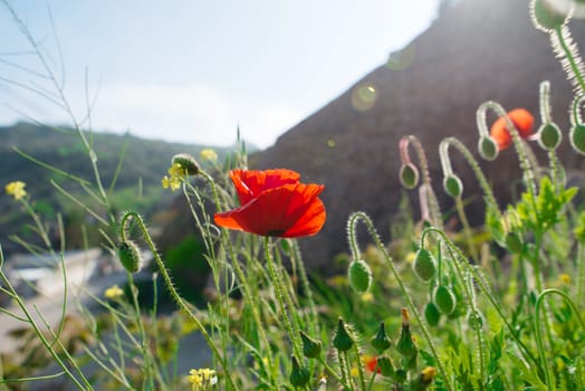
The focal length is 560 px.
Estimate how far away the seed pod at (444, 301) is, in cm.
38.0
